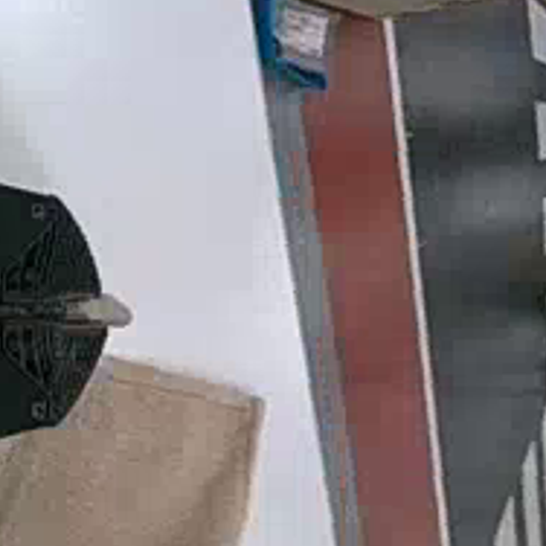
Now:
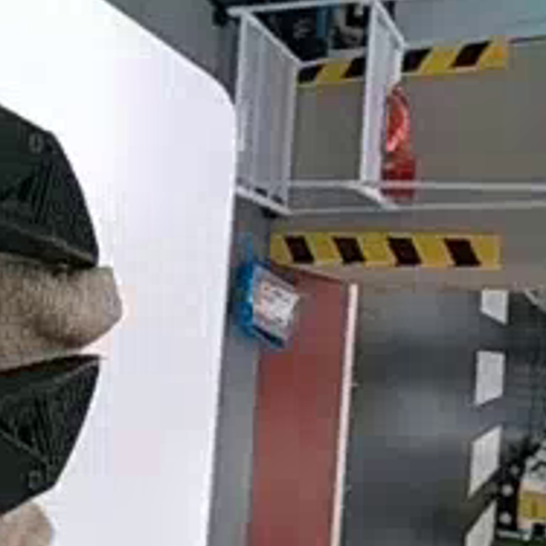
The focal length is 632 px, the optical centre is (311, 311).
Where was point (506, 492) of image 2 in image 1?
out of view
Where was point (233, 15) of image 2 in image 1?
out of view
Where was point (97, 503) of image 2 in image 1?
out of view
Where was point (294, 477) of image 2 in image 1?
[365, 237]
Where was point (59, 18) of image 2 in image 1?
out of view
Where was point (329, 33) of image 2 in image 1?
out of view
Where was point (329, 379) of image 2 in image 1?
[381, 132]
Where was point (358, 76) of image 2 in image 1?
out of view
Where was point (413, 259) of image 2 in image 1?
out of view
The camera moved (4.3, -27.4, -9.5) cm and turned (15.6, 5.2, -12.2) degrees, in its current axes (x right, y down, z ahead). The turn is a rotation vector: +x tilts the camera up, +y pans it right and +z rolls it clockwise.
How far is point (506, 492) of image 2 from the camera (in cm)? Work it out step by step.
Same point in image 1: out of view, so can't triangulate
Estimated depth ≈ 826.8 cm
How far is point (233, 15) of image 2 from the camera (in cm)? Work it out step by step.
Same point in image 1: out of view, so can't triangulate
Estimated depth ≈ 192.8 cm
